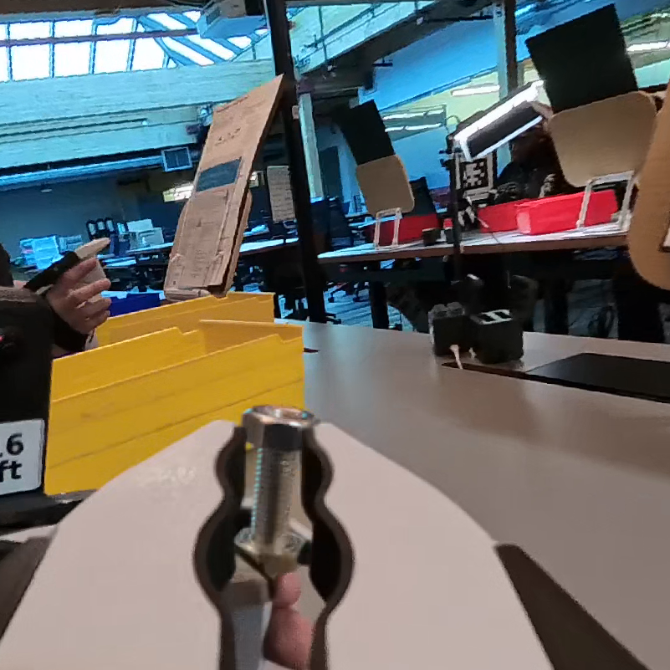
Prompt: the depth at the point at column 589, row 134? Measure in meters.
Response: It's roughly 2.220 meters from the lens.

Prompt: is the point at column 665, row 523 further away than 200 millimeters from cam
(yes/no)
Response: Yes.

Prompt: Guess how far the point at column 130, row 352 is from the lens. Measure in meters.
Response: Its depth is about 0.760 meters.

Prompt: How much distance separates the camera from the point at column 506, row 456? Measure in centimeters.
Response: 53.8 centimeters from the camera.

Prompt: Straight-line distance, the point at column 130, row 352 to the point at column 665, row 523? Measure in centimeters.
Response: It comes to 56.5 centimeters.

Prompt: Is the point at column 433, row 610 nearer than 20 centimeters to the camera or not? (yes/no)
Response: Yes.

